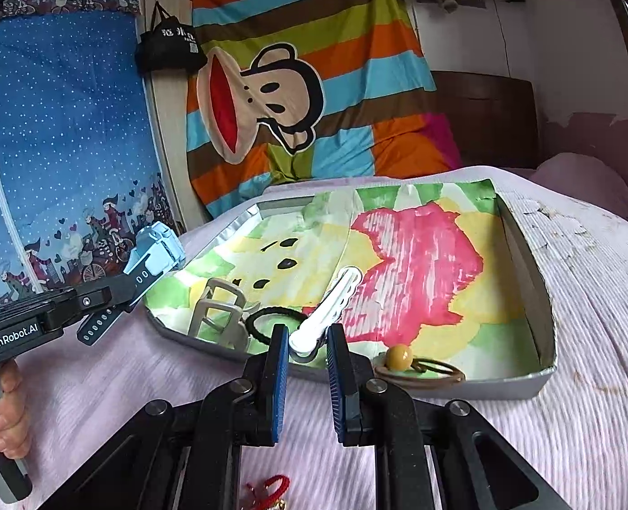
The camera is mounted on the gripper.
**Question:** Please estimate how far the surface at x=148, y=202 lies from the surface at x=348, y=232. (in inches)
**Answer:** 40.3 inches

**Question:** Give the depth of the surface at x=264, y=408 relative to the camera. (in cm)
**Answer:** 6.8 centimetres

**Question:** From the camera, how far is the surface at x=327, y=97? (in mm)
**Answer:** 1238 millimetres

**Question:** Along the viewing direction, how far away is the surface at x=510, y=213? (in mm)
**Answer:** 232 millimetres

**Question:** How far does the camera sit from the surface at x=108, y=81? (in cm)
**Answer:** 70.3 centimetres

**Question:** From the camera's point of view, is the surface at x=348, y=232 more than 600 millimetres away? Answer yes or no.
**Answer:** no

